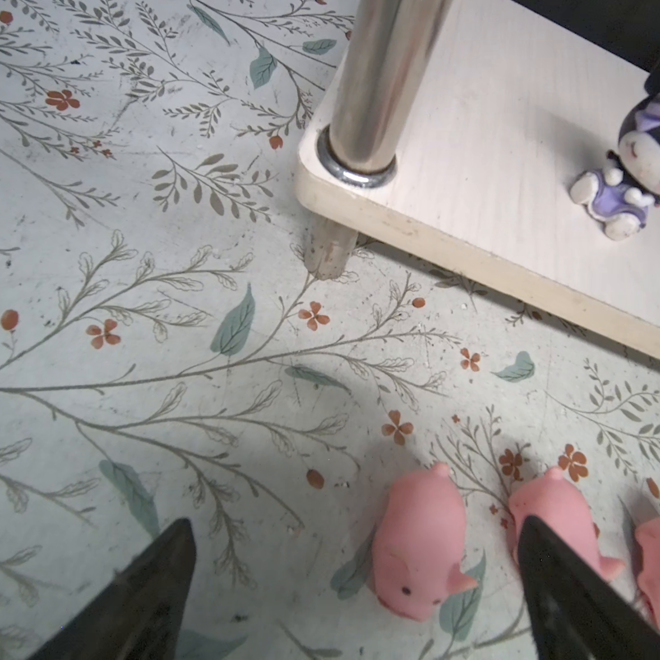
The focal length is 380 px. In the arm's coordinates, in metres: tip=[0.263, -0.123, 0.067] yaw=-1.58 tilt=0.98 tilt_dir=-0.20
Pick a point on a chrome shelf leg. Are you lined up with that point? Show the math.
Chrome shelf leg: at (377, 74)
Spot straight below the gripper: (311, 542)
Offset right in the picture ≈ -0.005 m (measured in the arm's xy plane; from this camera angle, the point appears right of the landing spot)
Offset up in the picture ≈ 0.109 m
Picture right, in the arm's axes = (cos(yaw), sin(yaw)) = (cos(-1.58), sin(-1.58)) = (-0.009, -1.000)
Picture up, in the arm's axes = (-sin(yaw), cos(yaw)) = (1.000, -0.009)
Move = offset right × picture right + offset up × picture up = -0.005 × (-0.009, -1.000) + 0.109 × (1.000, -0.009) = (0.109, 0.004) m
New position = tip + move = (0.263, -0.123) + (0.109, 0.004) = (0.372, -0.119) m
Length of the move = √(0.109² + 0.004²) = 0.109 m
Lined up (within 0.02 m)? 0.109 ≥ 0.02, so no
